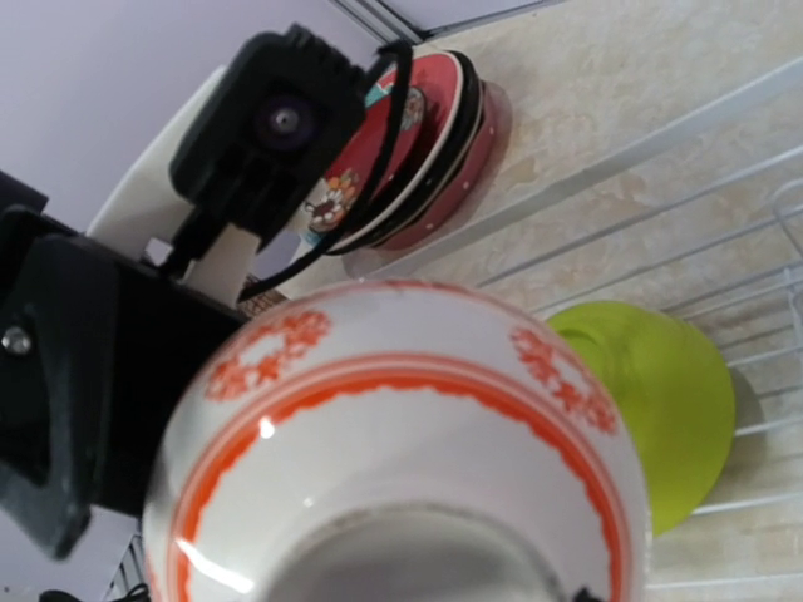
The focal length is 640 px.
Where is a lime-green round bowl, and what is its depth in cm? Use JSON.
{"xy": [665, 375], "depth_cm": 23.4}
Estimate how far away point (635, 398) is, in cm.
23.3
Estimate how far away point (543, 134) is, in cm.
48.3
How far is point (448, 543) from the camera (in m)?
0.088
